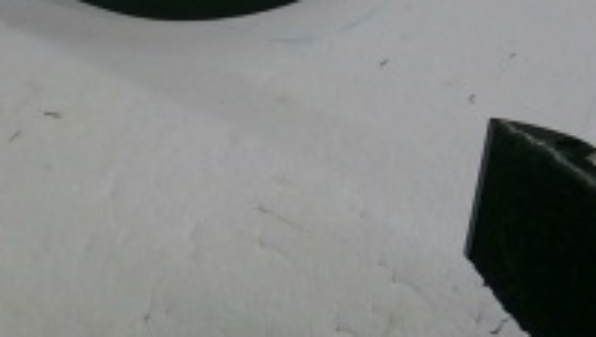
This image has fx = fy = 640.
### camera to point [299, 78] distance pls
Judging by eye, point [299, 78] is 20.8 cm from the camera.

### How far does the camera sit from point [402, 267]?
From the lens, point [402, 267] is about 16.2 cm away.

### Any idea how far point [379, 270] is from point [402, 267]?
From point [379, 270] to point [402, 267] it is 0.6 cm.

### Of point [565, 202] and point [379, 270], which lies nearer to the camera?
Between point [565, 202] and point [379, 270], the one closer to the camera is point [565, 202].

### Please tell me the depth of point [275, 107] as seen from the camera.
From the viewpoint of this photo, point [275, 107] is 19.9 cm away.

